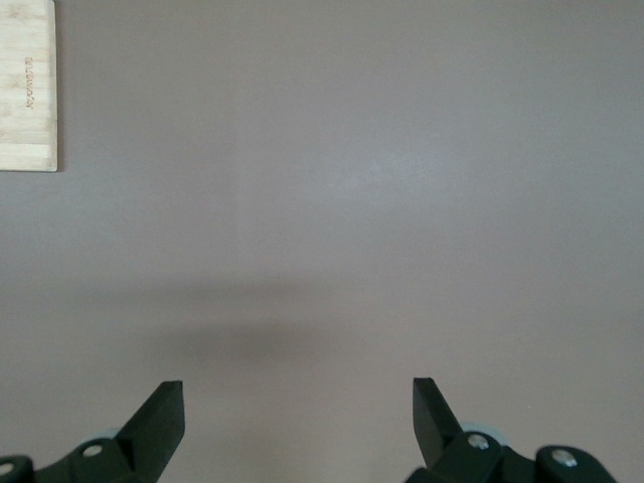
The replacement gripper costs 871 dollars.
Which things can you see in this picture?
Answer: A wooden board, two black gripper fingers and a grey surface
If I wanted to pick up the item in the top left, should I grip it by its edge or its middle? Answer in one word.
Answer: Edge
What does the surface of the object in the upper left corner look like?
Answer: It has a pale wood grain with small reddish-brown lettering running along it.
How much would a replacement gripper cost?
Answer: A replacement gripper would cost 871 dollars.
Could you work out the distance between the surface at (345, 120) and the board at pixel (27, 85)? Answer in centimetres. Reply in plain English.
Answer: Roughly 44.8 cm.
